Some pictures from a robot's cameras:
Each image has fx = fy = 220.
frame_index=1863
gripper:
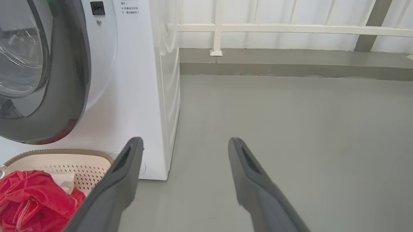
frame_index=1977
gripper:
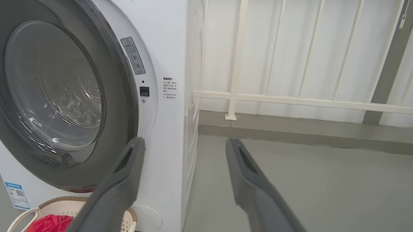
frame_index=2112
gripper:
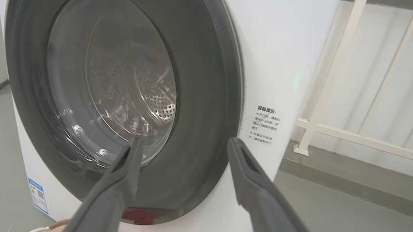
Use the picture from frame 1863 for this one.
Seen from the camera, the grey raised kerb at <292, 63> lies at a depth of 4.2 ft.
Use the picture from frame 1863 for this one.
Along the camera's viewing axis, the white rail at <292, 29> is 4.3 ft out.
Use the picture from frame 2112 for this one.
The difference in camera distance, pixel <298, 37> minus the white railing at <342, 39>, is -2.6 ft.
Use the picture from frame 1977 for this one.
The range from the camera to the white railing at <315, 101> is 4.7 ft.
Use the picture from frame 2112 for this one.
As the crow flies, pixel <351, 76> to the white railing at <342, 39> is 0.8 ft.
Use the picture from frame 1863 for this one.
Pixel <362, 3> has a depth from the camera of 4.6 ft.
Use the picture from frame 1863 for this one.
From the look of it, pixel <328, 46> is 5.0 ft from the camera.
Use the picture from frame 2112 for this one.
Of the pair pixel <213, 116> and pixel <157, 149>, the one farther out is pixel <157, 149>.
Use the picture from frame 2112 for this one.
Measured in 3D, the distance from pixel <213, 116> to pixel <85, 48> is 1.0 ft.
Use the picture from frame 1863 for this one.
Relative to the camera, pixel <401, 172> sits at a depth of 2.4 ft.
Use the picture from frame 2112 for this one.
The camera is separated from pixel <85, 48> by 1.3 ft.
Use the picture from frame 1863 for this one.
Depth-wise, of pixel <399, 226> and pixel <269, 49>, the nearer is pixel <399, 226>.
